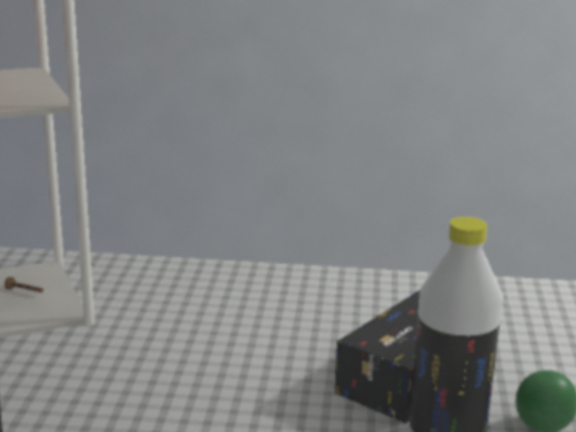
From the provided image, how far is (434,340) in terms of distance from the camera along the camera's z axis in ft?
2.772

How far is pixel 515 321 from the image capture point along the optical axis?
1.124m

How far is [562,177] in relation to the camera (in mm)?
1420

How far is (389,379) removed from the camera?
930 mm

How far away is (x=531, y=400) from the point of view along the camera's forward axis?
2.949 ft

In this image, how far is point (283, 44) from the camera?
4.561 feet

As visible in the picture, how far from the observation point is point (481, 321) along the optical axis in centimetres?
83.0

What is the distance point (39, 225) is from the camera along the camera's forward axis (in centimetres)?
152.3

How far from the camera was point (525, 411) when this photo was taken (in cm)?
90.5
